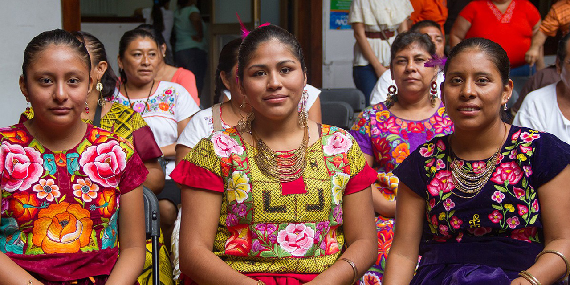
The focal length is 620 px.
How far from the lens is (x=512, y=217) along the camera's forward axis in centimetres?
211

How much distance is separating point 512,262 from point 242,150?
3.34 feet

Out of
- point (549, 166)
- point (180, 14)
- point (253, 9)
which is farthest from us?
point (180, 14)

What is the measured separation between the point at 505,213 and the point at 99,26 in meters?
7.15

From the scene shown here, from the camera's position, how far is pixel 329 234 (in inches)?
91.9

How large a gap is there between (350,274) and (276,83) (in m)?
0.73

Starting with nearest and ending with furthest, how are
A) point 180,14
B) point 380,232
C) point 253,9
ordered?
point 380,232 → point 253,9 → point 180,14

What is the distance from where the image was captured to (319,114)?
13.1ft

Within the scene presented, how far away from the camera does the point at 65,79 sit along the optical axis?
2.18m

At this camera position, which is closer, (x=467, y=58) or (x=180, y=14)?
(x=467, y=58)

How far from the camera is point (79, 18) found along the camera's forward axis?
4648 millimetres

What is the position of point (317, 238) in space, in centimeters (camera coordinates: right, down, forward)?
(12, 35, 226)

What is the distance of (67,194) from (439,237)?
133 centimetres

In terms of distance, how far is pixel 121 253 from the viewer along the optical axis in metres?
2.33

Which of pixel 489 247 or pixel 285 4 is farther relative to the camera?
pixel 285 4

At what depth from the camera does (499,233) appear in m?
2.15

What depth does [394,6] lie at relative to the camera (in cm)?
555

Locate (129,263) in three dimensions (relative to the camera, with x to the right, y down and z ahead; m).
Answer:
(-0.57, 0.44, 2.30)

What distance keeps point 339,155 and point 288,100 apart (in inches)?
11.4

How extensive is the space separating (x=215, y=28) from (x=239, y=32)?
0.70 meters

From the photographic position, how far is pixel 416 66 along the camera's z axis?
341cm

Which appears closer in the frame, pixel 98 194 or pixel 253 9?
pixel 98 194

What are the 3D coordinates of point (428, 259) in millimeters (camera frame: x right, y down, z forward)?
(521, 427, 2271)
